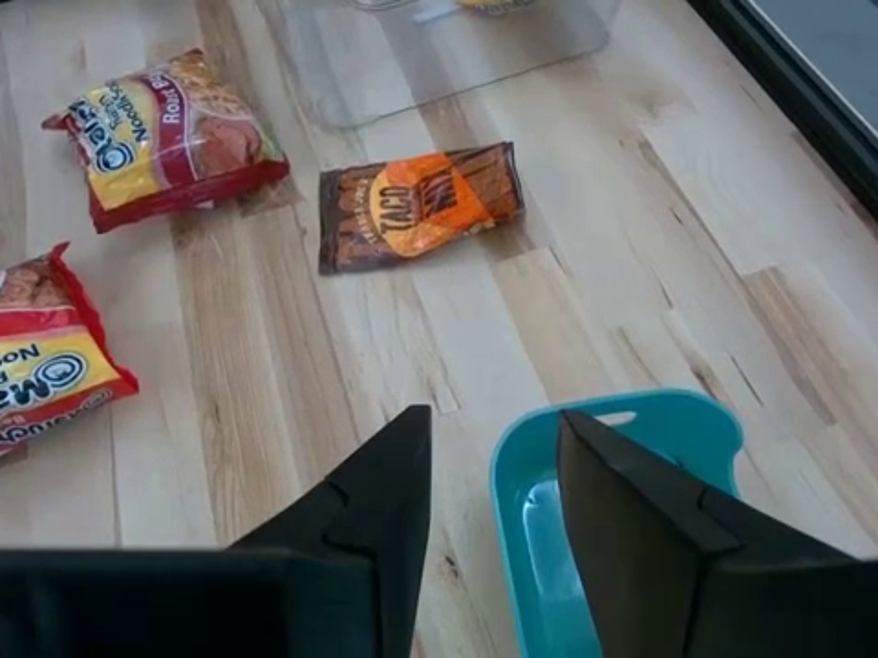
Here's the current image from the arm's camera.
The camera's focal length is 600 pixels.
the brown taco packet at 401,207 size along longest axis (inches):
4.8
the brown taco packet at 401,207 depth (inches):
14.2
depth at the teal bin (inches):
10.1
